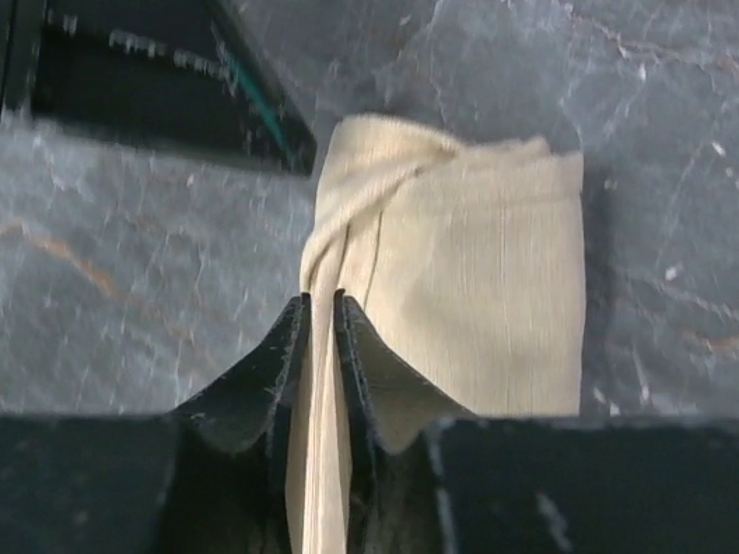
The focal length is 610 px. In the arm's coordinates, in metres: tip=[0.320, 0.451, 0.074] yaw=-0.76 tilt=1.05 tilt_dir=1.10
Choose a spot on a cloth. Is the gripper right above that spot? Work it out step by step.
Cloth: pixel (444, 241)
Spot straight below the gripper: (405, 305)
Error right in the image ≈ 0.022 m
Error up in the image ≈ 0.019 m
Image right, in the arm's axes = (cos(yaw), sin(yaw)) = (cos(-0.76), sin(-0.76)) = (0.725, -0.689)
Image up, in the arm's axes = (-sin(yaw), cos(yaw)) = (0.689, 0.725)
Move = error right × image right + error up × image up = 0.022 × (0.725, -0.689) + 0.019 × (0.689, 0.725) = (0.029, -0.001) m
New position = tip + move = (0.320, 0.451) + (0.029, -0.001) = (0.349, 0.450) m
Distance to move = √(0.029² + (-0.001)²) = 0.029 m
Lined up (within 0.02 m)? 0.029 ≥ 0.02, so no
